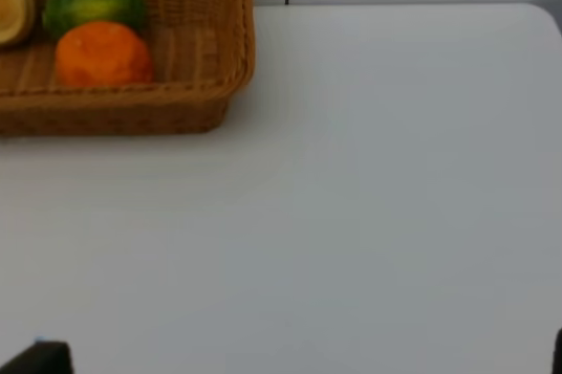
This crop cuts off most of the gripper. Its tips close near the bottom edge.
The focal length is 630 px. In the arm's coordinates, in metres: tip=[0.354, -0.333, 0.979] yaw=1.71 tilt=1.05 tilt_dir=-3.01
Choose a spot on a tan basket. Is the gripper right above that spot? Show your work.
Tan basket: pixel (94, 117)
Where the gripper would land: below the image
Error right in the image ≈ -0.155 m
Error up in the image ≈ 0.313 m
Image right, in the arm's axes = (cos(yaw), sin(yaw)) = (cos(1.71), sin(1.71)) = (-0.139, 0.990)
Image up, in the arm's axes = (-sin(yaw), cos(yaw)) = (-0.990, -0.139)
Move = error right × image right + error up × image up = -0.155 × (-0.139, 0.990) + 0.313 × (-0.990, -0.139) = (-0.288, -0.197) m
New position = tip + move = (0.354, -0.333) + (-0.288, -0.197) = (0.066, -0.530) m
Length of the move = √((-0.288)² + (-0.197)²) = 0.349 m
Lined up (within 0.02 m)? 0.349 ≥ 0.02, so no
